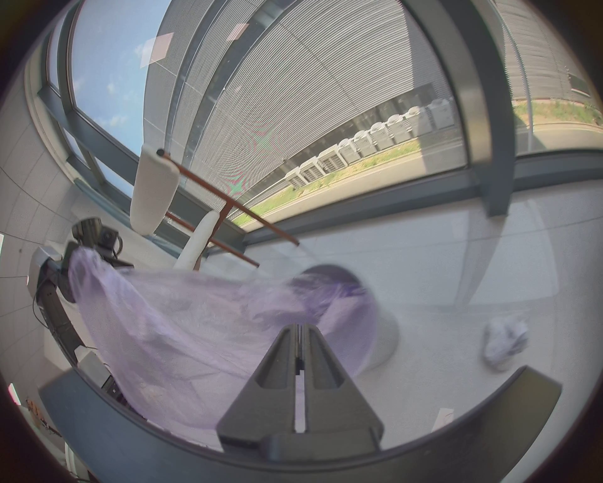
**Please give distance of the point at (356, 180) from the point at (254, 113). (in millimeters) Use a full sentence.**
Going straight from the point at (356, 180) to the point at (254, 113) covers 438 mm.

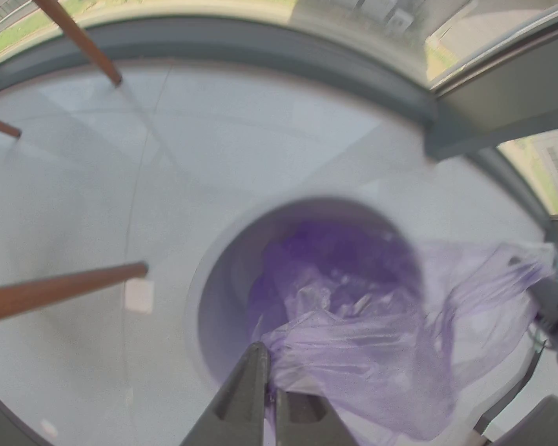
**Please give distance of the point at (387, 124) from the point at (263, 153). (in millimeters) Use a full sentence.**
Going straight from the point at (387, 124) to the point at (263, 153) covers 320 mm.

